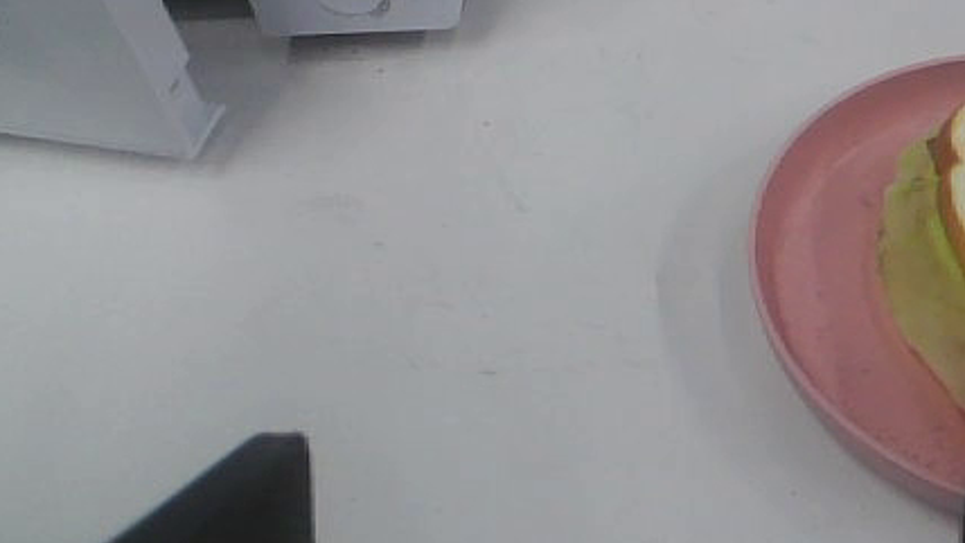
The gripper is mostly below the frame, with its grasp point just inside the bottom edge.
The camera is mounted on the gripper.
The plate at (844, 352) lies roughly 29.9cm from the fingertips.
